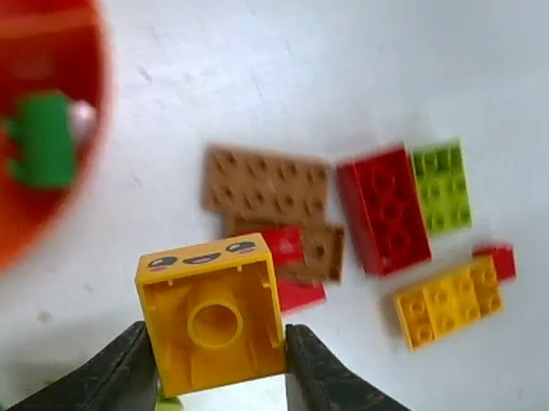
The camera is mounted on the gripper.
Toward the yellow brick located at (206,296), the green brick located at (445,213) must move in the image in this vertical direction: down.
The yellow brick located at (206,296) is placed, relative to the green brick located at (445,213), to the left in this shot.
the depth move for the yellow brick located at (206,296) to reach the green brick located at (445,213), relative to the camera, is farther
